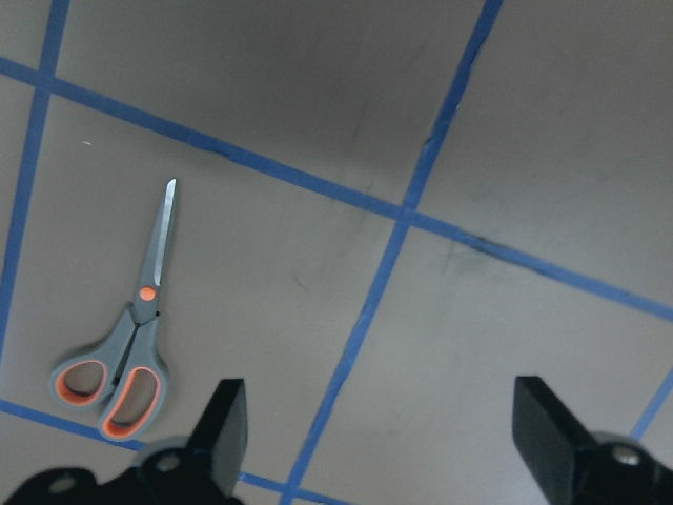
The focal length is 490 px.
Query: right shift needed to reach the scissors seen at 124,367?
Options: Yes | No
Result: No
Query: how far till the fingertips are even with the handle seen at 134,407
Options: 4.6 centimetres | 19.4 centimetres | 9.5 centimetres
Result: 19.4 centimetres
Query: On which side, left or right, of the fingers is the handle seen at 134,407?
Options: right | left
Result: left
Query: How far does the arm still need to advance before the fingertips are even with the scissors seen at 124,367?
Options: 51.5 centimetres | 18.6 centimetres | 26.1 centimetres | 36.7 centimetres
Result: 18.6 centimetres
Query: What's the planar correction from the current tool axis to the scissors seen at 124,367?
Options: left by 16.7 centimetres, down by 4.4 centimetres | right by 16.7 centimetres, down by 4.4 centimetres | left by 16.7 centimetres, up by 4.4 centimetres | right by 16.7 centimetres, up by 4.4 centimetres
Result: left by 16.7 centimetres, down by 4.4 centimetres
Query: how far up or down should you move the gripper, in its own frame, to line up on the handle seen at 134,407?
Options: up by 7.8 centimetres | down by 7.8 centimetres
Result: down by 7.8 centimetres
